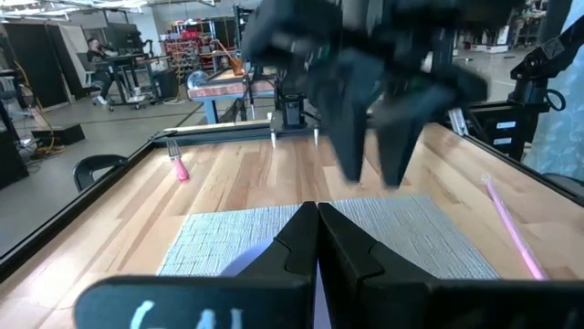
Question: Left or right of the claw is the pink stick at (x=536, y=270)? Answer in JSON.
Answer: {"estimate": "right"}

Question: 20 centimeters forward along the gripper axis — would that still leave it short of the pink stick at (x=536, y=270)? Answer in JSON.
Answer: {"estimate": false}

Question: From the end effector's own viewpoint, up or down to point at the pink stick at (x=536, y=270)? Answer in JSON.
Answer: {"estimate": "down"}

